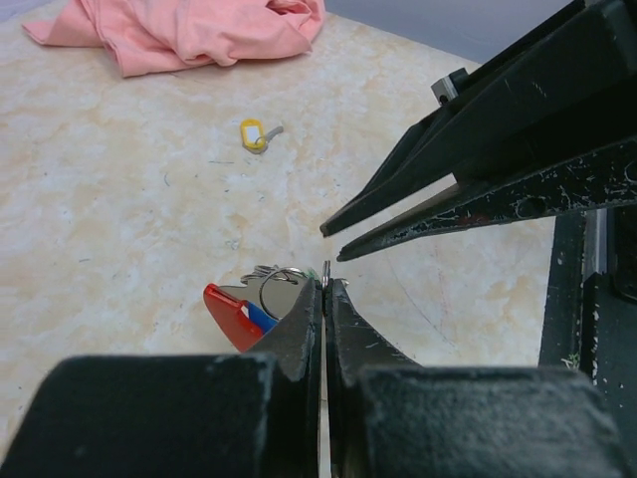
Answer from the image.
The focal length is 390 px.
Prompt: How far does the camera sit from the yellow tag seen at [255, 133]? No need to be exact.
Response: Somewhere near 42 cm.

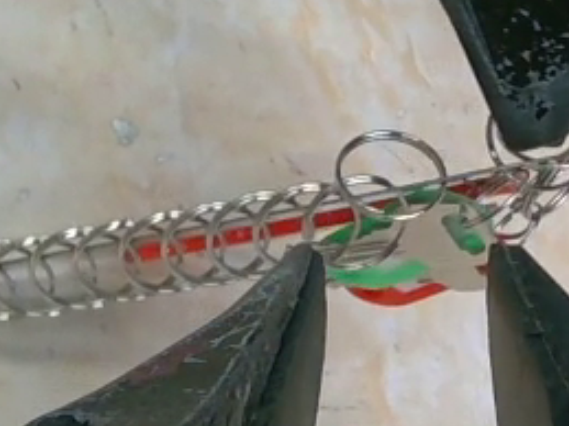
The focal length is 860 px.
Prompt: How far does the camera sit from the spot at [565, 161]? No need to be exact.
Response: Somewhere near 17 cm.

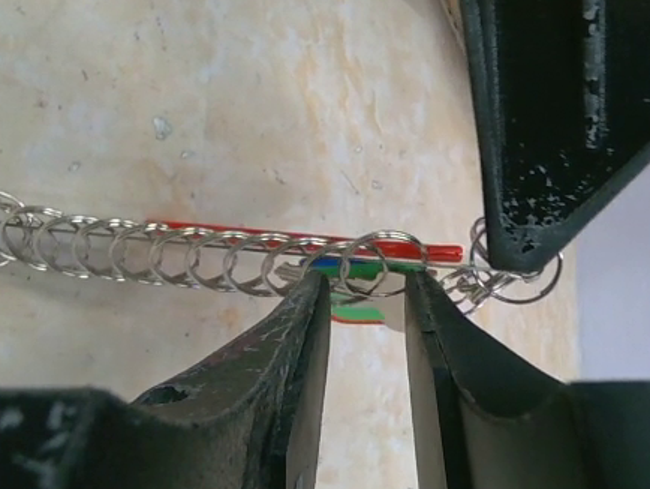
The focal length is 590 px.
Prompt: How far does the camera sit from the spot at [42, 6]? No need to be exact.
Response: Somewhere near 20 cm.

